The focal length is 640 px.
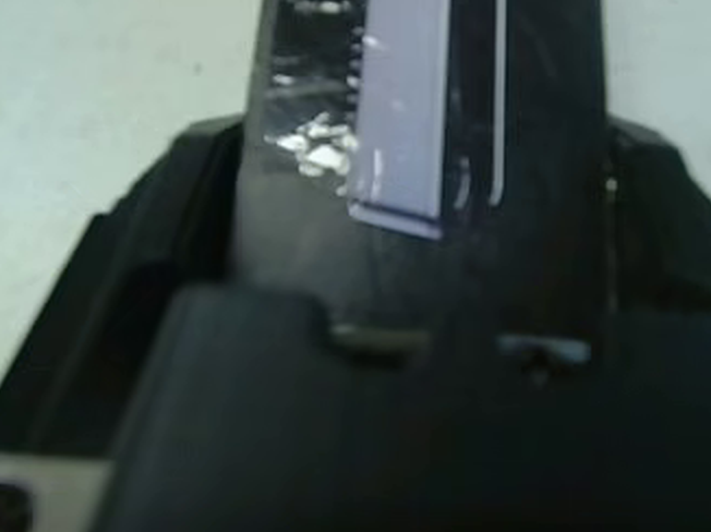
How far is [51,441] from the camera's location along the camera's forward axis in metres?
0.07

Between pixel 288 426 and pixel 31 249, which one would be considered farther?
pixel 31 249

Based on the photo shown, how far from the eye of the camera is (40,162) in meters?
0.13

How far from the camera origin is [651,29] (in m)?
0.16

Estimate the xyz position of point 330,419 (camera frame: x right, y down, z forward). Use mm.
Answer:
(-2, 11, 50)

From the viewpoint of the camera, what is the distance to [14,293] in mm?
127

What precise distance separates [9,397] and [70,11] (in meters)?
0.11

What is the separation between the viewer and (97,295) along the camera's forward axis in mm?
81

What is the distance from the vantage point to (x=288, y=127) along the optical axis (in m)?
0.10

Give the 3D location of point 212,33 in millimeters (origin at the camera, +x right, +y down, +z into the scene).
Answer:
(-33, -54, 147)

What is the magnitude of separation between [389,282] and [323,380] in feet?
0.13

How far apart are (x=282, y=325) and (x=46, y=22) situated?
122mm

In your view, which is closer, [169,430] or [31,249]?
[169,430]

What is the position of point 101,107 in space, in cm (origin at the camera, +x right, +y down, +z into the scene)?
(-5.4, -3.4, 13.9)

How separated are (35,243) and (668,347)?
0.12m

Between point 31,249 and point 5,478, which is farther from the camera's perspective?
point 31,249

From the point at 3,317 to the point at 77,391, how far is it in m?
0.07

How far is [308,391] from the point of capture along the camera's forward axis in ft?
0.17

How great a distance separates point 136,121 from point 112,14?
28mm

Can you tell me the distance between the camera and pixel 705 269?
0.08 metres

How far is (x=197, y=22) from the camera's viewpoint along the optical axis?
148 millimetres
